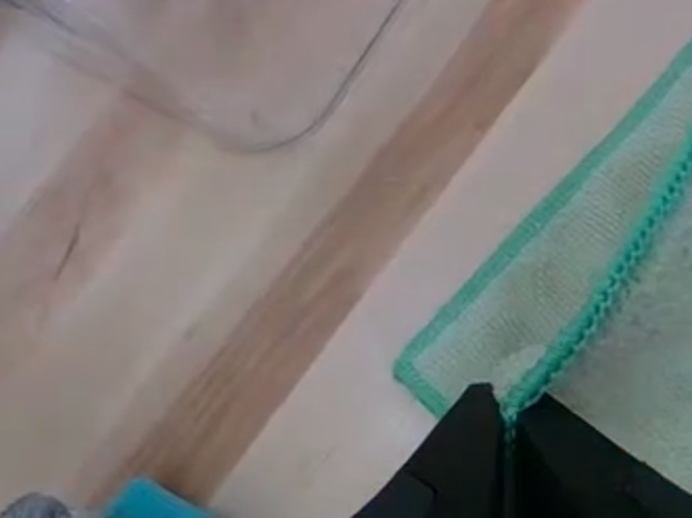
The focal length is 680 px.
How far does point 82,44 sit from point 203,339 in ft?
0.452

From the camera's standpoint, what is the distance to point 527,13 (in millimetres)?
231

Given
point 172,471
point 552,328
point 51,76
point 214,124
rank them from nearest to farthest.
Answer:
point 552,328
point 172,471
point 214,124
point 51,76

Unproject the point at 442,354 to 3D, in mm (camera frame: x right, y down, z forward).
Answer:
(30, 29, 204)

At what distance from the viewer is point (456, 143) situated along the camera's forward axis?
0.224 metres

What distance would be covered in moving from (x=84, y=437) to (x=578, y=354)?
16.2 centimetres

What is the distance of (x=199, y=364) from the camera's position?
228mm

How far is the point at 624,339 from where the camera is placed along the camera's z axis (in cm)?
18.8

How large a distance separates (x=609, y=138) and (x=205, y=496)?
0.555ft

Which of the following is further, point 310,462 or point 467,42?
point 467,42

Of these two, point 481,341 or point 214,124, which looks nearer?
point 481,341

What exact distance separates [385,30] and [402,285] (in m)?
0.096

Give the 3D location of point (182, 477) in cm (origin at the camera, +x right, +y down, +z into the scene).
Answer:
(-5.1, 6.9, 21.8)

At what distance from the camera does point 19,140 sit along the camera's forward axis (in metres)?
0.282

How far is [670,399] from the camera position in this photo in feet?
0.587

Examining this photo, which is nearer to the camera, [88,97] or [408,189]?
[408,189]

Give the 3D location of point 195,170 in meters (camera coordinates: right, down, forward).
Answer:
(-0.052, -0.031, 0.253)

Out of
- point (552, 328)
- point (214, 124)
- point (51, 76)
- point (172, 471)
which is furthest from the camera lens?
point (51, 76)

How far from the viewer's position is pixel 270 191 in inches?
9.46

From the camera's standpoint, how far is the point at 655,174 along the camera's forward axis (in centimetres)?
20.0

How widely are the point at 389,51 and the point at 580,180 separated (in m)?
0.083

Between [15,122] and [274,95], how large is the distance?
0.109 meters

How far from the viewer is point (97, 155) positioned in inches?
10.56
